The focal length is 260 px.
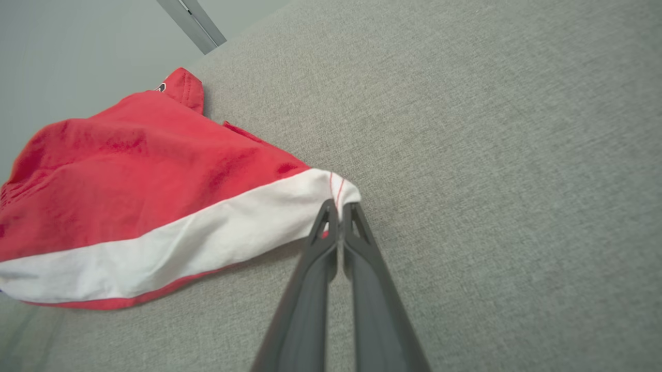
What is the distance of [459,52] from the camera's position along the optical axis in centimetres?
16.3

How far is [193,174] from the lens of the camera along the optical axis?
0.463 feet

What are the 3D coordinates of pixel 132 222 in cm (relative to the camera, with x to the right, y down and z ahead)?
(-11.9, 2.2, 15.2)

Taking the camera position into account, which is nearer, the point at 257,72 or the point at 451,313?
the point at 451,313

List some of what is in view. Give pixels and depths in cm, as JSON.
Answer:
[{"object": "shorts", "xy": [129, 171], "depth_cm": 16.3}]

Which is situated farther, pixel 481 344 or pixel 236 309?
pixel 236 309

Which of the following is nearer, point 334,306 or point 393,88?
point 334,306

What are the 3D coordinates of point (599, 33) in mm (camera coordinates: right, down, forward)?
(152, -87, 134)

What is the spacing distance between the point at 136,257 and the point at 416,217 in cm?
15.9

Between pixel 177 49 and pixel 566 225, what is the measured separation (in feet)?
2.673

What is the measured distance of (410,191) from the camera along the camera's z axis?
5.21 inches

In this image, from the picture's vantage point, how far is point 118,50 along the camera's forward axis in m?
0.610

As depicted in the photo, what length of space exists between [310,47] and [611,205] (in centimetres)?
23.2

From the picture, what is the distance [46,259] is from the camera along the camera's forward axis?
16.2 centimetres

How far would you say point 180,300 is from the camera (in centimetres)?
15.6

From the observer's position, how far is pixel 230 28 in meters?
0.643

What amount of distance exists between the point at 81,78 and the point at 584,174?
961 millimetres

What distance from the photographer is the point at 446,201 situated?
0.124m
